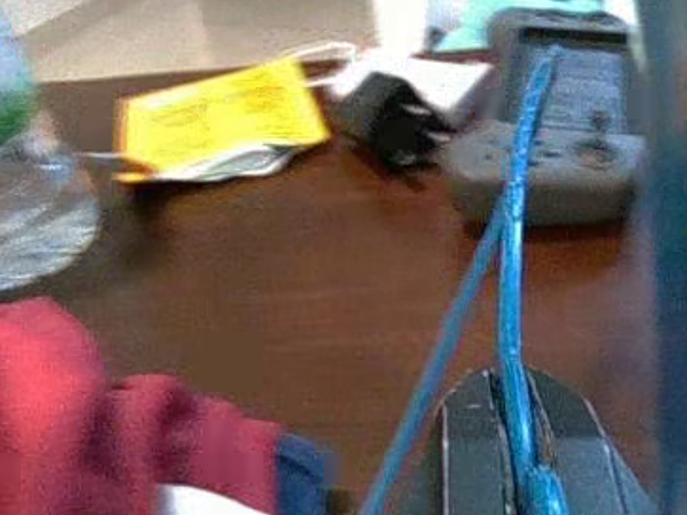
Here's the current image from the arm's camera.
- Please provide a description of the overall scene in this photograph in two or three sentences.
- The photograph looks across a brown wooden surface holding a yellow packet, a black object beside something white, a grey device with a screen, and a clear plastic item at the left edge. Red fabric occupies the lower left, while a dark gripper and bright blue cord-like strands extend up the right side. The image is somewhat blurry.
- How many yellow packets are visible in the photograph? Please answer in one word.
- One
- How long would a straight line from point (163, 178) to the yellow packet located at (209, 122) be?
- 0.069 m
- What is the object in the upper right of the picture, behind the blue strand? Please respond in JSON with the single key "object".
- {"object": "grey handheld device with a screen and buttons"}
